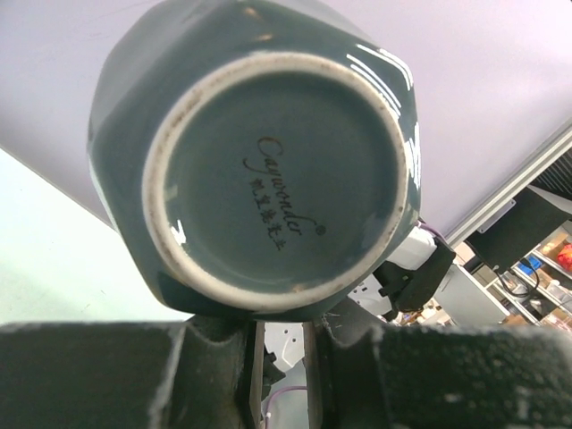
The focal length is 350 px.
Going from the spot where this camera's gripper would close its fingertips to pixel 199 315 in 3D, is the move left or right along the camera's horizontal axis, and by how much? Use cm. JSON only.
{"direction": "left", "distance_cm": 2.0}

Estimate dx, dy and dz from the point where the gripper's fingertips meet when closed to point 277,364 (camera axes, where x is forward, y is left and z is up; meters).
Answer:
(0.360, 0.015, -0.198)

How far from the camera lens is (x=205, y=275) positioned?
0.227 feet

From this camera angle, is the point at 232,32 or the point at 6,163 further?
the point at 6,163

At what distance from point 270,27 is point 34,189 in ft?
2.487

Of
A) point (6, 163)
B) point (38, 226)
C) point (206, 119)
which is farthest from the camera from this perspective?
point (6, 163)

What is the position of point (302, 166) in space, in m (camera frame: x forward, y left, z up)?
(0.066, -0.003, 0.010)

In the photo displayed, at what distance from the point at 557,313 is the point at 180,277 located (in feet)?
15.174

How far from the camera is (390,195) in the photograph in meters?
0.069

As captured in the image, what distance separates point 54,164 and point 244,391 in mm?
862

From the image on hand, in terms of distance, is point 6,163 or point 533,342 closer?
point 533,342

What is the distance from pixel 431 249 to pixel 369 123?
0.445 metres

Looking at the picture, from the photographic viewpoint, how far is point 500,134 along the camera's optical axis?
29.41 inches

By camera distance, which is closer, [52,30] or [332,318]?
[332,318]

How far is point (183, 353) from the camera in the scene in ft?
0.130

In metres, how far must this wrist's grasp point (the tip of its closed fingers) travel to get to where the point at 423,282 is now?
0.398

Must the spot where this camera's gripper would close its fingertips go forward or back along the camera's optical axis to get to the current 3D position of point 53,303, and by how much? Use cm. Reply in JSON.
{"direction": "forward", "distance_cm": 35.7}

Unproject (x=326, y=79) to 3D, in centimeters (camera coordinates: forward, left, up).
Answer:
(6.0, -0.6, 2.4)

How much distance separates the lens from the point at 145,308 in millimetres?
625

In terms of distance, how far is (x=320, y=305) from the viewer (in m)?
0.078

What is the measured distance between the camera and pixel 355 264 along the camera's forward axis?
0.238ft

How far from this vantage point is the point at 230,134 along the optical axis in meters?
0.064

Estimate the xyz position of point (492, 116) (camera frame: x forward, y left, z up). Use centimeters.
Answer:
(73.4, -43.3, 21.4)

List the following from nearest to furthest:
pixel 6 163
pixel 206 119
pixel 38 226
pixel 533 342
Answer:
pixel 533 342, pixel 206 119, pixel 38 226, pixel 6 163

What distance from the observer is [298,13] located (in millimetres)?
65

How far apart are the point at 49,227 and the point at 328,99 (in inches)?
27.37

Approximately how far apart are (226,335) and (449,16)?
79.5 centimetres
